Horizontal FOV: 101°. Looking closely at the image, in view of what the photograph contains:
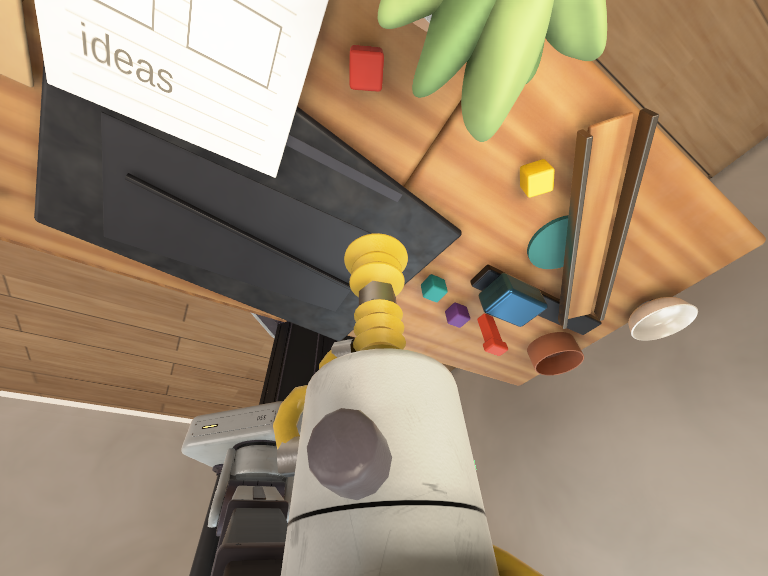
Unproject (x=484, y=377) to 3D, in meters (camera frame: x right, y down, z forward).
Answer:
(0.637, 0.567, 2.001)

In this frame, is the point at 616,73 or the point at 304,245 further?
the point at 616,73

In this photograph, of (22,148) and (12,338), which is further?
(12,338)

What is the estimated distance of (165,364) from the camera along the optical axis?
204.2 cm

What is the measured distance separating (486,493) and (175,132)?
80.19 inches

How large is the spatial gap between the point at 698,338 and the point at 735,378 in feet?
0.534

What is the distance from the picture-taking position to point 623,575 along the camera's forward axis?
1.131m

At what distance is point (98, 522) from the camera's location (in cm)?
207.6

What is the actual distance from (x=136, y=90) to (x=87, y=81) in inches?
1.79

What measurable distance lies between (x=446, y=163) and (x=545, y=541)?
5.633 feet

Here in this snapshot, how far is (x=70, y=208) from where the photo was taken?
43.7 cm

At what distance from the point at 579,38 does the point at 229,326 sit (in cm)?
193.9

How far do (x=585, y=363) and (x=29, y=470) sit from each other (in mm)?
3426

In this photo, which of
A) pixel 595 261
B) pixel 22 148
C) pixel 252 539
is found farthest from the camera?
pixel 595 261

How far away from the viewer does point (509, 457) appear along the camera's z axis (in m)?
1.669

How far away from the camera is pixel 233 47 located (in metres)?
0.318

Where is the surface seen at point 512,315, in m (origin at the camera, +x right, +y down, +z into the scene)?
(0.233, 0.050, 0.571)

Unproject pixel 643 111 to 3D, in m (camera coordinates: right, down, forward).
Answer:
(0.305, -0.207, 0.371)

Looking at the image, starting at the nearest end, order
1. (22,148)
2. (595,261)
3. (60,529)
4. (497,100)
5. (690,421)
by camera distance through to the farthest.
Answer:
1. (497,100)
2. (22,148)
3. (595,261)
4. (690,421)
5. (60,529)

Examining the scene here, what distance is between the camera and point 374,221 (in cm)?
47.7

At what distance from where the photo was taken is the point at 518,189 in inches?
18.45

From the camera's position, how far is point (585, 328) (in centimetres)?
69.8

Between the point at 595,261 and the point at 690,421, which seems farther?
the point at 690,421
